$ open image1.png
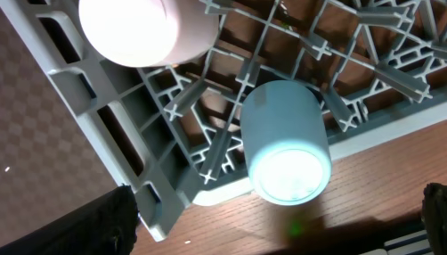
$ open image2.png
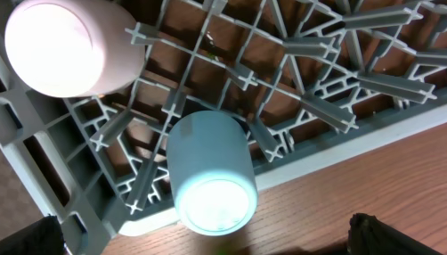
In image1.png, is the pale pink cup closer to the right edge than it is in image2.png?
yes

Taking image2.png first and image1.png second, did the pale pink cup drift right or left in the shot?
right

